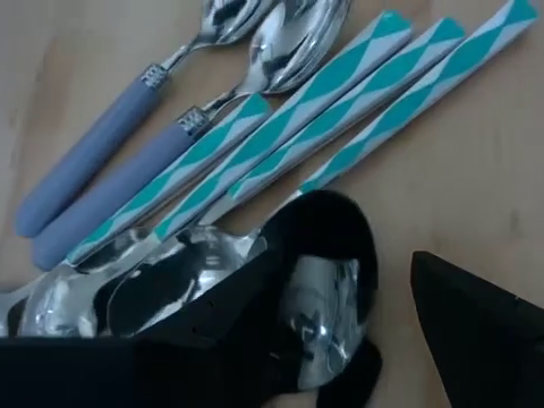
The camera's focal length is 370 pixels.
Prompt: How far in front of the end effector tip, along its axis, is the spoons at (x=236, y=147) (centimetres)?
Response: 3.7 centimetres

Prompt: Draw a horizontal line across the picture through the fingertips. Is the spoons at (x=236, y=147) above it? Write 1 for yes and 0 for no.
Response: 1

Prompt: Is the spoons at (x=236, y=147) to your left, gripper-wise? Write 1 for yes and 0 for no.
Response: 1

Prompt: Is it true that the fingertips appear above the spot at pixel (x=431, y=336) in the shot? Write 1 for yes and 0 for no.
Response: 1

